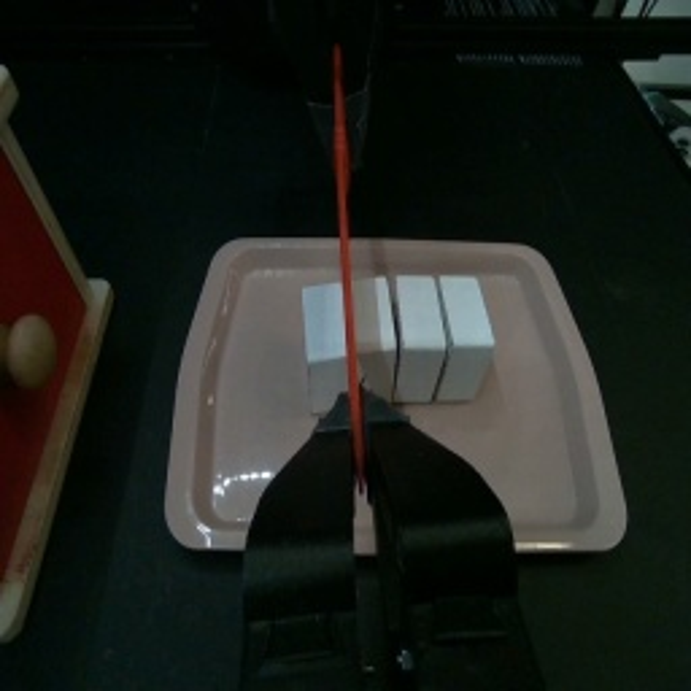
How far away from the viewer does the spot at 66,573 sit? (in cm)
It's roughly 18.0 cm from the lens.
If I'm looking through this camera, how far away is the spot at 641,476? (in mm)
203 mm, roughly.
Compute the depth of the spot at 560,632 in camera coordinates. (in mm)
About 171 mm.
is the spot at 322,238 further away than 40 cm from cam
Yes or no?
no
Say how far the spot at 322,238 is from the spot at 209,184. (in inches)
3.9 in
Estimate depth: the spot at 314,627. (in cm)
7.4 cm from the camera.
